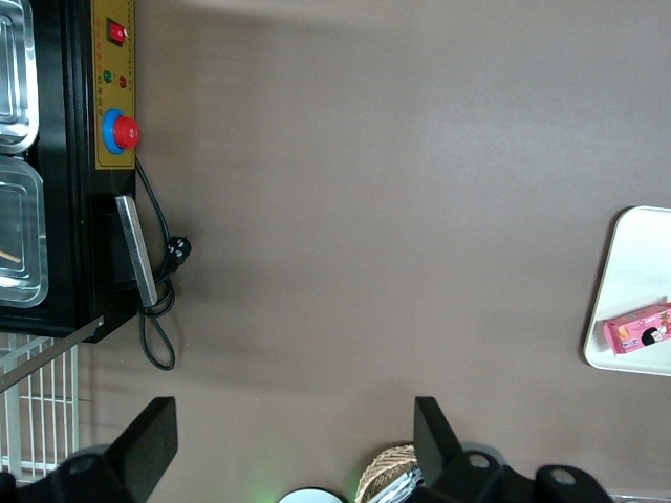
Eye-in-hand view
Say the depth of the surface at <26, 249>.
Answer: About 46.2 cm.
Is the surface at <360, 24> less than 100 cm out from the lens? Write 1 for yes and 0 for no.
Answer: 1
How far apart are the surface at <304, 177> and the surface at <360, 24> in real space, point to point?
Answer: About 21.7 cm.
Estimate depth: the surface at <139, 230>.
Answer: About 51.6 cm.
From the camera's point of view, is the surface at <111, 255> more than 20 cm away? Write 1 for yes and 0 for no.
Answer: 1
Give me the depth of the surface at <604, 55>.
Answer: About 54.2 cm.
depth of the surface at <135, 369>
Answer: About 66.4 cm.
